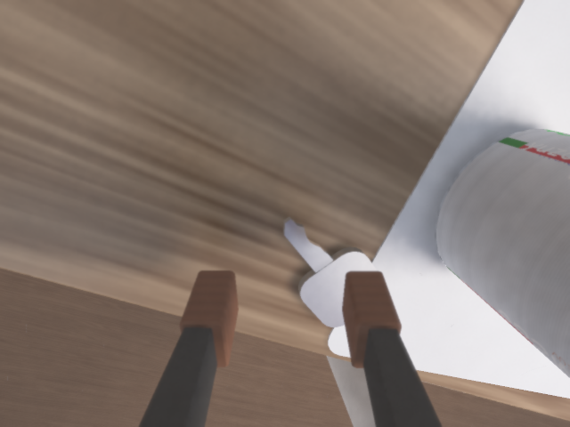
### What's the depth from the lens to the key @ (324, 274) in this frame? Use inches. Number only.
4.3

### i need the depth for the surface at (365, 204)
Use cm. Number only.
10.5

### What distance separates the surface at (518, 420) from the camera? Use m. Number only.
1.382

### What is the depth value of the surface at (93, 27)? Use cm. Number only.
7.4

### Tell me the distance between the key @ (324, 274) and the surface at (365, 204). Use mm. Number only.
25

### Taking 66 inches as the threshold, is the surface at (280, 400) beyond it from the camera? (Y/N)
N

